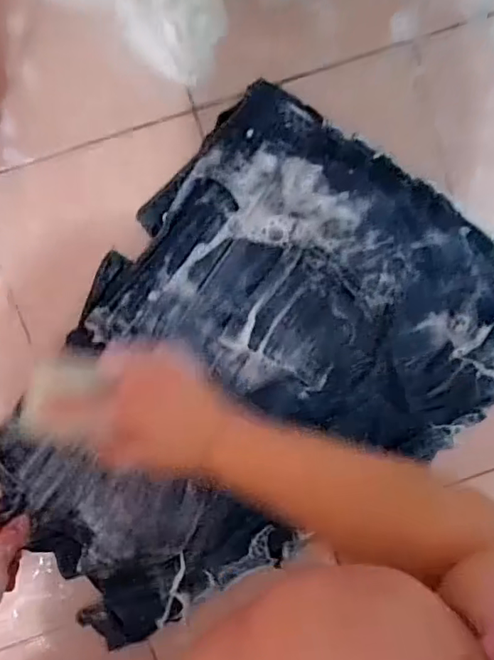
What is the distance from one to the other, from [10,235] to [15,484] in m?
0.216

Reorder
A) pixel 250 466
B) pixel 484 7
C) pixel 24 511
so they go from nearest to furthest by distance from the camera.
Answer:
pixel 250 466
pixel 24 511
pixel 484 7

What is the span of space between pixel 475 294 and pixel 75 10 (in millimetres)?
419

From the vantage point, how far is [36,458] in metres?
0.456

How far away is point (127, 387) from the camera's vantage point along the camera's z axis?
0.425m

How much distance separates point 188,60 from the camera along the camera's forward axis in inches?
18.70

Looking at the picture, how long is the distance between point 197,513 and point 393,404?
0.695 ft

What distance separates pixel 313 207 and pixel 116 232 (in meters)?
0.176

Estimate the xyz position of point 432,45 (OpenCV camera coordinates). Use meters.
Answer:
(0.160, -0.243, 0.499)

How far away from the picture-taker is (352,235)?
49.3 centimetres

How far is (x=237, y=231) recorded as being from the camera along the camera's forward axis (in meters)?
0.486

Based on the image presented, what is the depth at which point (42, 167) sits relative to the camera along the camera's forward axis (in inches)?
18.61

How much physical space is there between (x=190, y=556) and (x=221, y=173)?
0.347 m

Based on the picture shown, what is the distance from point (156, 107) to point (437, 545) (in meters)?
0.410

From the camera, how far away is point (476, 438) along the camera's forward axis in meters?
0.526

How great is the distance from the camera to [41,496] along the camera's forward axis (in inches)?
17.77

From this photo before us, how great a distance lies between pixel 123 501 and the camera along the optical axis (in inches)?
18.24

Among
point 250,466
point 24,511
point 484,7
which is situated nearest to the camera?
point 250,466

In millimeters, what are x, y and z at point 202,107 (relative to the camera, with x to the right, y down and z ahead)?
(-39, -189, 485)

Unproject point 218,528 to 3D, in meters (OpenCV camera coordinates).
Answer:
(-0.027, 0.188, 0.491)

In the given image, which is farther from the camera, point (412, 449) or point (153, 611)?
point (412, 449)

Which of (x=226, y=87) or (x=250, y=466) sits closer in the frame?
(x=250, y=466)

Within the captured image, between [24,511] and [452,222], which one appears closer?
[24,511]
